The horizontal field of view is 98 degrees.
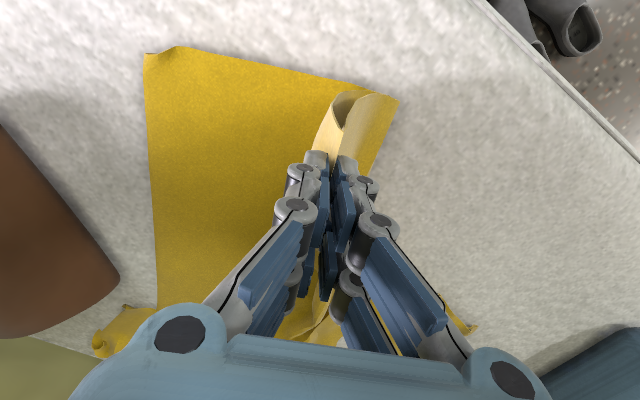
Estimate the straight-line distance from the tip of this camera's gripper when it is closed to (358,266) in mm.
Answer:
55

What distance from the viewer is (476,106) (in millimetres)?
336

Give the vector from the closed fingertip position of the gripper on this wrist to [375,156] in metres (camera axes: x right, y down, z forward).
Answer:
(0.065, -0.055, 0.184)

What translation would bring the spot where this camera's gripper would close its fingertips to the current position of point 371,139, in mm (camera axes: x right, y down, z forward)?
(57, -72, 166)

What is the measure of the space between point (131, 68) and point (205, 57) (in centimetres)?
8.9

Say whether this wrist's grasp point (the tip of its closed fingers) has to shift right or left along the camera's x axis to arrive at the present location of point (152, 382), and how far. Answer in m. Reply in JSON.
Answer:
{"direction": "left", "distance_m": 0.025}

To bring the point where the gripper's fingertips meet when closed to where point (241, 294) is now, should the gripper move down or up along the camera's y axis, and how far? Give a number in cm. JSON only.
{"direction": "down", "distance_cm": 1.8}

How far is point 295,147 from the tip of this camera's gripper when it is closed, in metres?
0.215

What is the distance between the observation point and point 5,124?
1.124 ft

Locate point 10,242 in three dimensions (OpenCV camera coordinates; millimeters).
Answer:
(-370, 51, 333)

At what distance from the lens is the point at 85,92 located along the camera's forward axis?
32.6cm

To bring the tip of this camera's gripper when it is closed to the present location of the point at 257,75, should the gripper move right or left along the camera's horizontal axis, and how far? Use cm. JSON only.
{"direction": "left", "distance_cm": 7.1}

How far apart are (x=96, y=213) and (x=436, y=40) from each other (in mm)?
495

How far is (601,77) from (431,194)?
829 millimetres

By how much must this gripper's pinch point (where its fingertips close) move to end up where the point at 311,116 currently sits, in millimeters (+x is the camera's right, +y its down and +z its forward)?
(-12, -103, 183)

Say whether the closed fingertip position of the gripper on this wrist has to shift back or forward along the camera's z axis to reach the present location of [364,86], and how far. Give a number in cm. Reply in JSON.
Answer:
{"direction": "forward", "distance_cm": 17.5}

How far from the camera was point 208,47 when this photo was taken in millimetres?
303

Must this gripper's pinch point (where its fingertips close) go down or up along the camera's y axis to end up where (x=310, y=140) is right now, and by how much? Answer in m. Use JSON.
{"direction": "up", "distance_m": 0.077}

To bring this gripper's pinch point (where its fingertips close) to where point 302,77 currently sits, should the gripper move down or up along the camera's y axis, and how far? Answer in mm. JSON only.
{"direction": "up", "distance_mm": 140}

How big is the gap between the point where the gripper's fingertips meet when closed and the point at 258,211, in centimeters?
26.2
